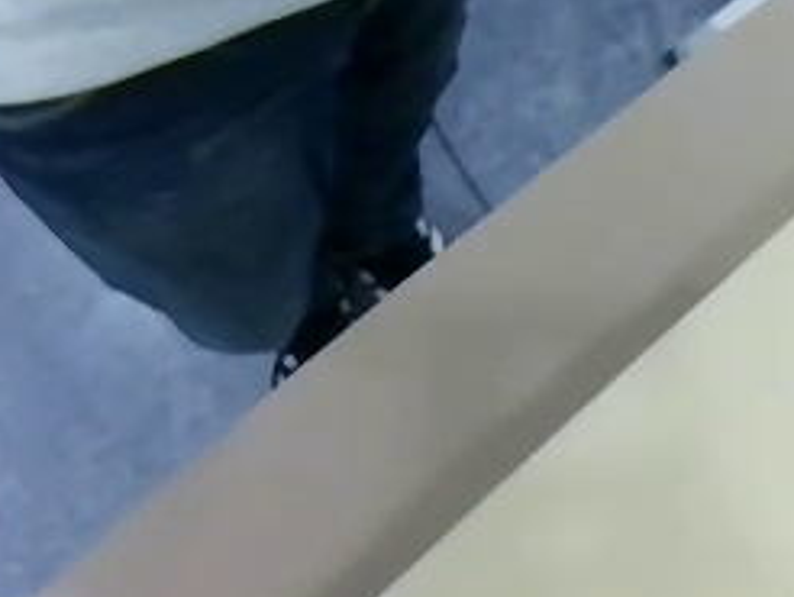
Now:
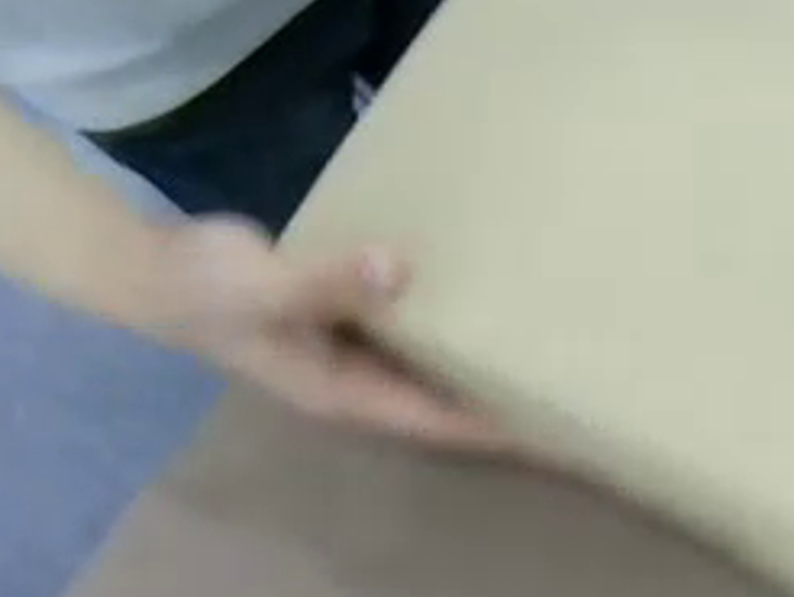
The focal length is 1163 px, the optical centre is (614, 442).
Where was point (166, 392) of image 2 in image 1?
out of view
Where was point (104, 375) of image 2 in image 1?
out of view
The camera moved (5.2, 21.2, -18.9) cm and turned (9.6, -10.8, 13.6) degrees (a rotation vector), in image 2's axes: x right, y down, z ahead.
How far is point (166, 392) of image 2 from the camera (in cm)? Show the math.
Match in image 1: out of view, so can't triangulate
Estimated depth: about 152.9 cm
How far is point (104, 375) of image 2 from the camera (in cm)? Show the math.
Match in image 1: out of view, so can't triangulate
Estimated depth: about 154.7 cm
